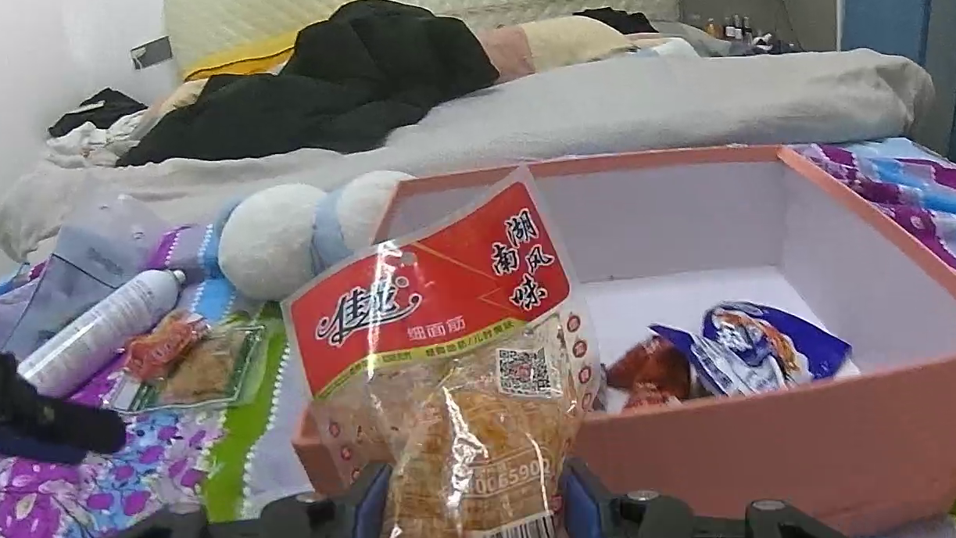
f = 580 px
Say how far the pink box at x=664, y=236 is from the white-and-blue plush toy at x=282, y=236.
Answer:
In the real scene, the pink box at x=664, y=236 and the white-and-blue plush toy at x=282, y=236 are separated by 13.4 inches, point to point.
